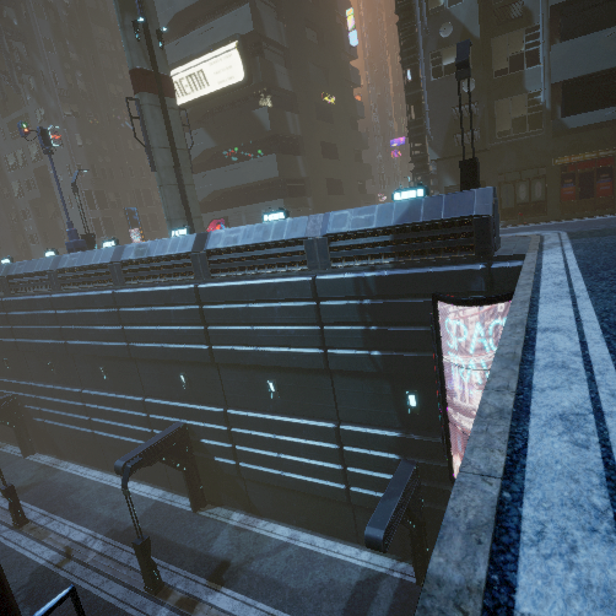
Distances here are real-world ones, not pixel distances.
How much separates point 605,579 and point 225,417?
1844 centimetres

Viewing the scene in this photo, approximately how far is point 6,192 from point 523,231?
5877 cm

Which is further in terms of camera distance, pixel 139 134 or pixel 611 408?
pixel 139 134

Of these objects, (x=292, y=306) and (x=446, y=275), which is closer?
(x=446, y=275)

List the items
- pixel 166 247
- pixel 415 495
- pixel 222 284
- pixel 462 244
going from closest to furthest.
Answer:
pixel 462 244, pixel 415 495, pixel 222 284, pixel 166 247

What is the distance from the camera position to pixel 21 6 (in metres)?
40.5

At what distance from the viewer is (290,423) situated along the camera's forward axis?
16818mm

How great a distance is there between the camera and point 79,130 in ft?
144

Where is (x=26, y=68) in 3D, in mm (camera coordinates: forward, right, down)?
(42604, -28601, -24600)

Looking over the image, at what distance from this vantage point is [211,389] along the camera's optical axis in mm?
19197

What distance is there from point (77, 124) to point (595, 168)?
47727 mm

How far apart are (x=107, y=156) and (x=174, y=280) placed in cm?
3690

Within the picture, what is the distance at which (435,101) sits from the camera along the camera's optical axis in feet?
67.0

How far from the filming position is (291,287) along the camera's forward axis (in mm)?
14851

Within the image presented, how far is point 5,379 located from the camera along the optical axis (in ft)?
101

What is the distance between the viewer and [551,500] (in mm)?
2255

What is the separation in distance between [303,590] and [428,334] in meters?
11.4

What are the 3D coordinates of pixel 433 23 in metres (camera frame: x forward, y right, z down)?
(19.50, 6.46, -14.49)

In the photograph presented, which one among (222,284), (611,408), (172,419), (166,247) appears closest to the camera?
(611,408)

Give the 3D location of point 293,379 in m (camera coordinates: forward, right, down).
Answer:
(16.31, -0.52, 2.95)

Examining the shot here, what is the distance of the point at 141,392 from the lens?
22.3m

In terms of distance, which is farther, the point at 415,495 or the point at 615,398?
the point at 415,495

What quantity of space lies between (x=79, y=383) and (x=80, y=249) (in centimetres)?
827
